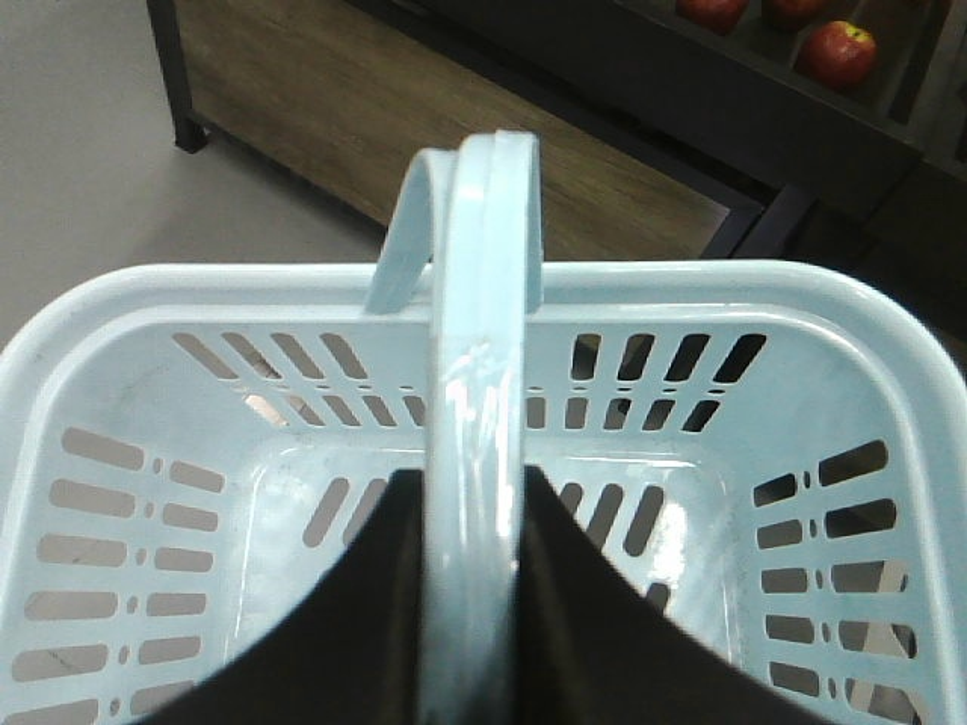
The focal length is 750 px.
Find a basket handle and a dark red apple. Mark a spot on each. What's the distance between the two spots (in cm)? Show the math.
Basket handle: at (472, 200), depth: about 11.4 cm
Dark red apple: at (837, 53), depth: about 77.6 cm
Gap in the image plane: about 46.3 cm
Depth gap = 77.6 - 11.4 = 66.2 cm
Total distance = sqrt(gap in the image plane^2 + depth gap^2) = sqrt(46.3^2 + 66.2^2) = 80.8 cm
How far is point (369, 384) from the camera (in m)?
0.28
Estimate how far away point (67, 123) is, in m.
1.51
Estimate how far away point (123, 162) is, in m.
1.48
